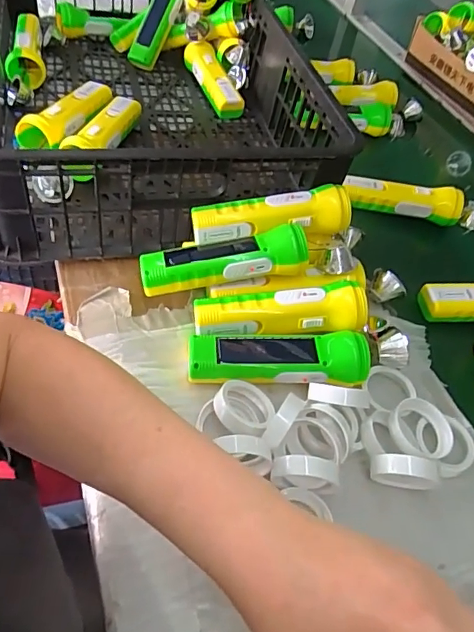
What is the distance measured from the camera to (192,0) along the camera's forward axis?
2.035 ft

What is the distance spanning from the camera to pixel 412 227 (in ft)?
2.03

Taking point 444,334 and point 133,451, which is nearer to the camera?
point 133,451

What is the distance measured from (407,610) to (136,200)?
15.08 inches

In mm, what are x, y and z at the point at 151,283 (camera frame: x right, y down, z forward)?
(-81, -30, 447)

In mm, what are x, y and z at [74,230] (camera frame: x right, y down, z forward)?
(-179, -95, 521)

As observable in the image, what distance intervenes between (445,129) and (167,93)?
0.46 m

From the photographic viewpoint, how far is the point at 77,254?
0.50 m

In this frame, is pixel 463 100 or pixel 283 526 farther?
pixel 463 100

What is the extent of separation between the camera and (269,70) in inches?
25.90

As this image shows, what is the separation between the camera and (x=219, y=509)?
0.777 ft

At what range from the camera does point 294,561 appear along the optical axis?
0.699 ft

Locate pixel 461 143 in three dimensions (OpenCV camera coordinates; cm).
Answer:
(36.3, -28.1, 78.0)

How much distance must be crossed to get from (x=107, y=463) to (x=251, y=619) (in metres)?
0.10

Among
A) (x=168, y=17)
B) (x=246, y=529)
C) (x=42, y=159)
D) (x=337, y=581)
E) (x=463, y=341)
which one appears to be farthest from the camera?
(x=168, y=17)

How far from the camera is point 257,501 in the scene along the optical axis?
0.24 metres

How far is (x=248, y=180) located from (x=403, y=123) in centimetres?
28.4

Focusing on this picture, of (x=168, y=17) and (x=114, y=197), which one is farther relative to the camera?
(x=168, y=17)

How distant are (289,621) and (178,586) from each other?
0.535 feet

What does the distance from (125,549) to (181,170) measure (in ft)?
1.04

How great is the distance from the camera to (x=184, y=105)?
67.2cm

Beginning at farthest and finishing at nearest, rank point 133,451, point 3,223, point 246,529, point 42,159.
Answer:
point 3,223, point 42,159, point 133,451, point 246,529

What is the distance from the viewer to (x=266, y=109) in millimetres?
674
